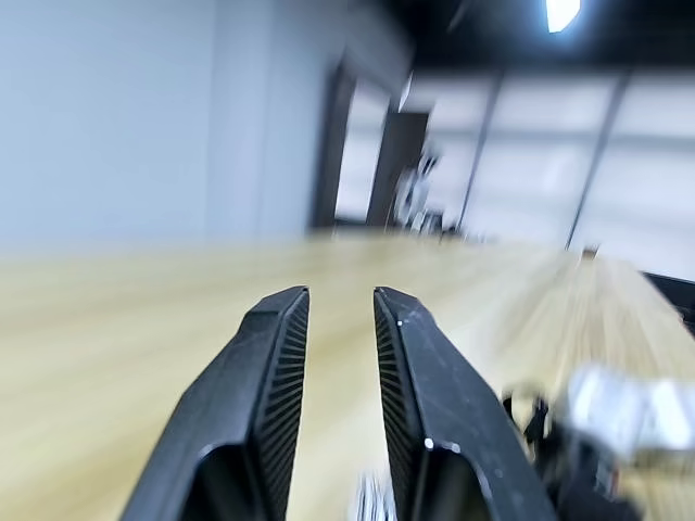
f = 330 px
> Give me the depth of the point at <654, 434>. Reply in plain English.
The point at <654, 434> is at a depth of 248 millimeters.
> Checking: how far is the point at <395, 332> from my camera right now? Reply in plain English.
The depth of the point at <395, 332> is 69 millimeters.
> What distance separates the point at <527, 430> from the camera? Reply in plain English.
Along the camera's viewing axis, the point at <527, 430> is 281 millimeters out.
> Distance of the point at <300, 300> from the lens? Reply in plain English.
Looking through the camera, the point at <300, 300> is about 83 millimeters away.
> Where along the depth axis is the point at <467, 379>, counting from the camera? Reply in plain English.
The camera sees the point at <467, 379> at a depth of 59 millimeters.
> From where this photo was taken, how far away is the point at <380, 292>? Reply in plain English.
The point at <380, 292> has a depth from the camera of 87 millimeters.
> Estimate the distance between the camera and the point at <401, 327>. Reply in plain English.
From where the picture was taken, the point at <401, 327> is about 69 millimeters away.
